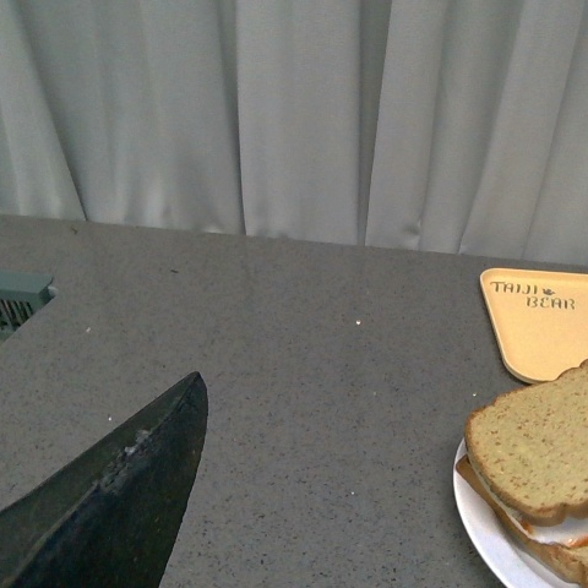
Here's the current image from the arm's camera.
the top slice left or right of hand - right
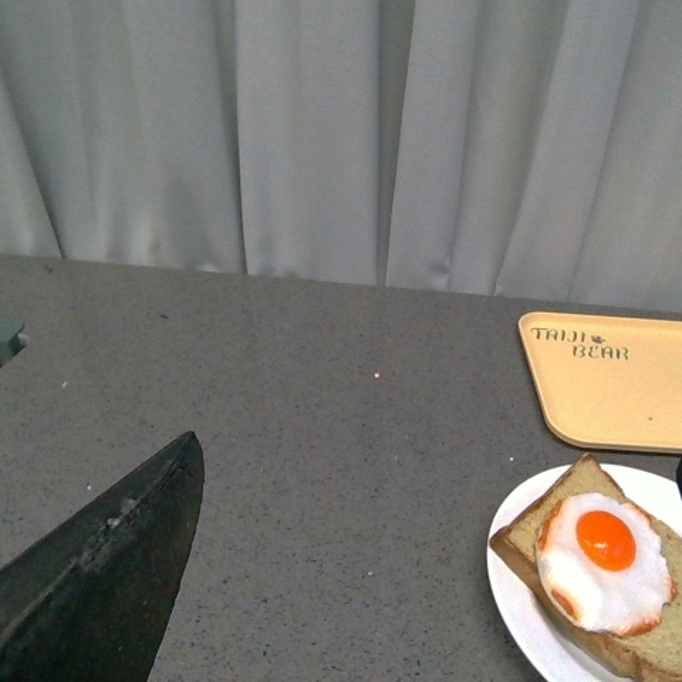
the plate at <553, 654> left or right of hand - right
